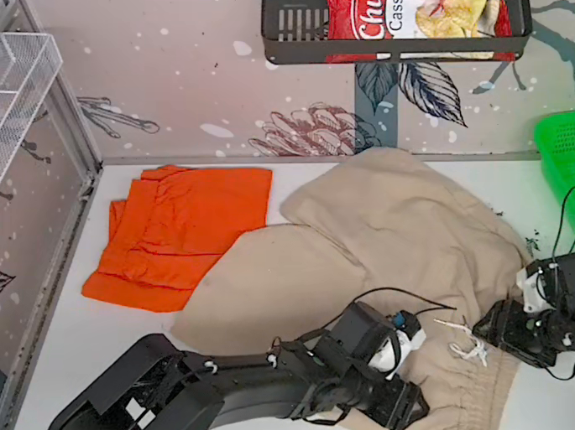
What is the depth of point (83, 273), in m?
1.066
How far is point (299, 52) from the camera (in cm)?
94.1
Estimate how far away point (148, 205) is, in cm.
111.1
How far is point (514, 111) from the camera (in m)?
1.197
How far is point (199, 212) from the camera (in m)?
1.133
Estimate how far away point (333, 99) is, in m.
1.178
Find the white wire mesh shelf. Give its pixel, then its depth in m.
(10, 79), 0.920 m
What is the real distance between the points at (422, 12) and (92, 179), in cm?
77.6
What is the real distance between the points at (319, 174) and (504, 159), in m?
0.386
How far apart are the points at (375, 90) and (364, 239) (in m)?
0.295
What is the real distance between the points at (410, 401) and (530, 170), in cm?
59.6
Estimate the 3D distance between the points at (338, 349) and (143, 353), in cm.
27.8
